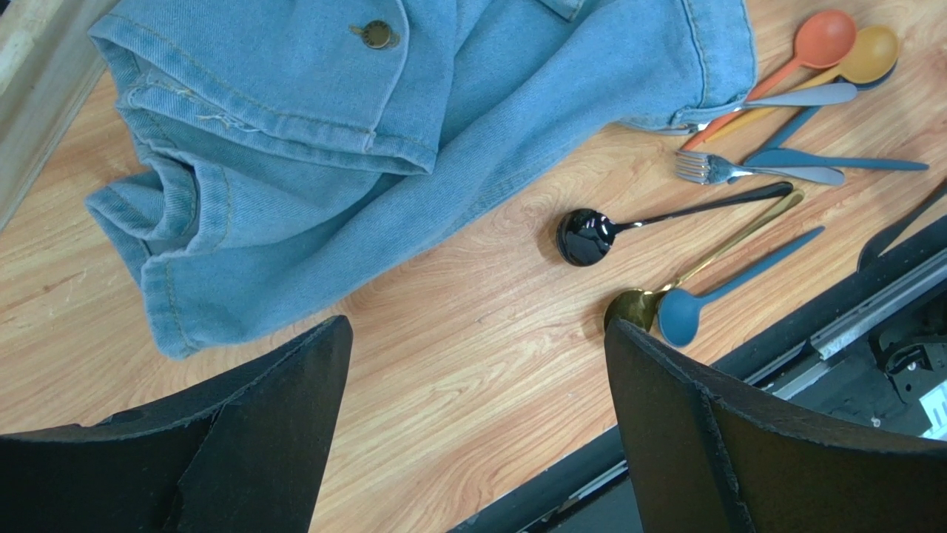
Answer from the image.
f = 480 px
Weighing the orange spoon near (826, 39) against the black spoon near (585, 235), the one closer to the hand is the black spoon.
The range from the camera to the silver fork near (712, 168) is 35.8 centimeters.
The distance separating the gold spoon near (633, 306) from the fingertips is 21.0 centimeters.
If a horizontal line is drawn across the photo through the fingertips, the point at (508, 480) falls below it.
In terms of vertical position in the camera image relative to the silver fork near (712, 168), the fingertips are further down.
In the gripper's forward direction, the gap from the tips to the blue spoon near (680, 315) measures 11.7 centimeters.
